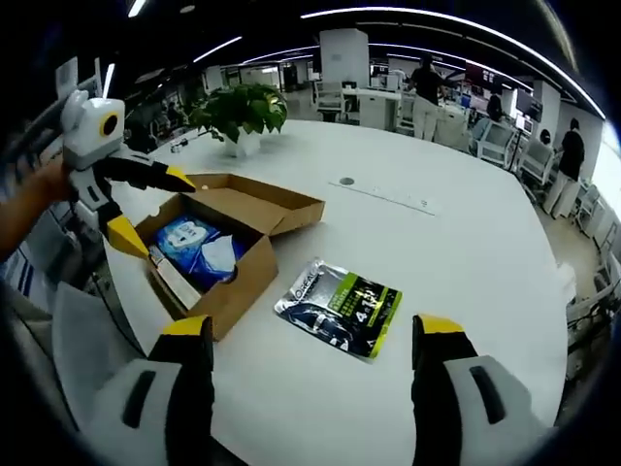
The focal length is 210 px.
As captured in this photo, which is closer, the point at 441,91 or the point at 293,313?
the point at 293,313

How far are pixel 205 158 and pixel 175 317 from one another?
2.440 feet

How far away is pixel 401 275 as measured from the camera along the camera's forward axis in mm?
311

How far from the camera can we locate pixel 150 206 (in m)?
0.55

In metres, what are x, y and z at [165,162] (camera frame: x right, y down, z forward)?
(-0.811, -0.371, 0.882)

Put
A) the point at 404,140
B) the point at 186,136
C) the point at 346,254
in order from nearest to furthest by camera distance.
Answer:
the point at 346,254 → the point at 404,140 → the point at 186,136

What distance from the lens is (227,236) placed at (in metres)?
0.32

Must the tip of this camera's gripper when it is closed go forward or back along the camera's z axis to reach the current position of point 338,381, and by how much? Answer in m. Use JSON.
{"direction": "forward", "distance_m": 0.075}

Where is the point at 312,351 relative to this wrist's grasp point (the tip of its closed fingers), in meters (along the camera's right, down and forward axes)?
(-0.009, 0.107, 0.108)

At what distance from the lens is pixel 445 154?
682 mm

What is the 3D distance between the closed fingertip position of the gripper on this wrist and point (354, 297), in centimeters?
17.5

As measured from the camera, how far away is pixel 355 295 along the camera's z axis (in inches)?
11.42

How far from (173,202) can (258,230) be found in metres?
0.27

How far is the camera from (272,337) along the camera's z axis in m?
0.25

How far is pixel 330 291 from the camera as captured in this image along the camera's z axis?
29.8cm

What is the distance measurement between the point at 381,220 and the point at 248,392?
39.1cm

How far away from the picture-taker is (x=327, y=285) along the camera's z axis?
0.31 metres

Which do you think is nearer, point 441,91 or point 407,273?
point 407,273

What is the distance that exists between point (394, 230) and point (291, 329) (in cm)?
27.0

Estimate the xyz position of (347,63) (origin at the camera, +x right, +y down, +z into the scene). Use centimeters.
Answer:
(95.4, -432.9, 398.5)

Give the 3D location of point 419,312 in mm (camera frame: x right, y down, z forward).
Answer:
(163, 125, 259)

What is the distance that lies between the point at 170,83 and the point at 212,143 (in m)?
5.95

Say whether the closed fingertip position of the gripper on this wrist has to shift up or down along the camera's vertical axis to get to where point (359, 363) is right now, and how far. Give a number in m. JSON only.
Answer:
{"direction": "down", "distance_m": 0.118}

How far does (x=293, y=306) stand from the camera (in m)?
0.28

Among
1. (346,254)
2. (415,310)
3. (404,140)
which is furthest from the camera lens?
(404,140)

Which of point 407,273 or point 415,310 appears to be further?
point 407,273

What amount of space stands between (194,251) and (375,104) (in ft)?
10.18
